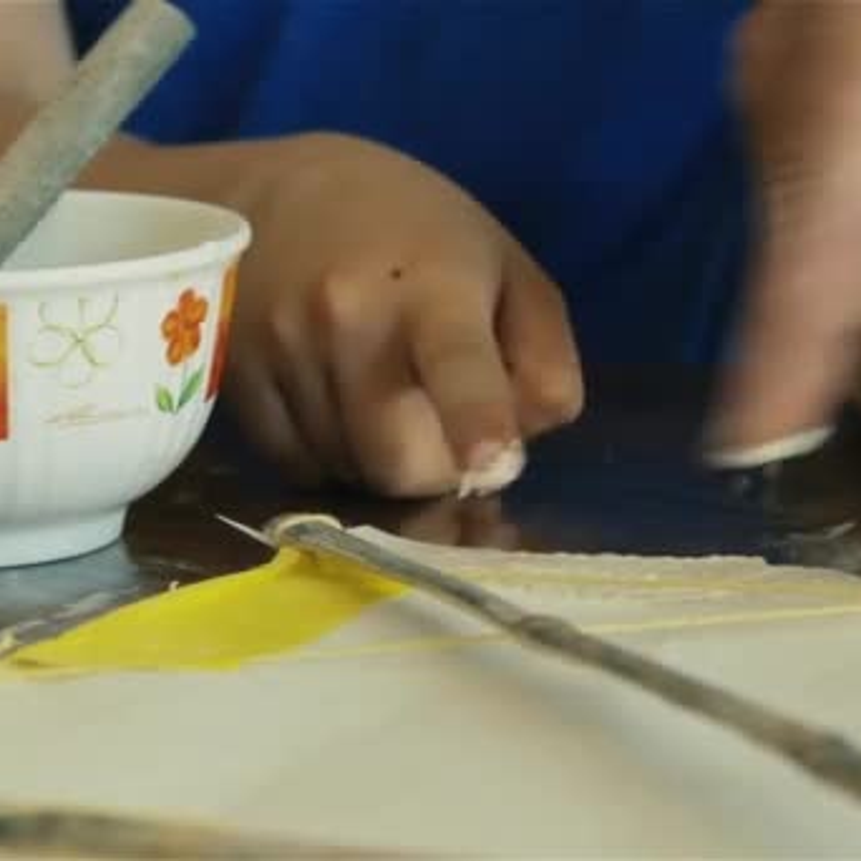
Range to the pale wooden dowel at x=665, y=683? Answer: 55.7 cm.
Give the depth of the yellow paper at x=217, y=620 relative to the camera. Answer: 61.1 cm.
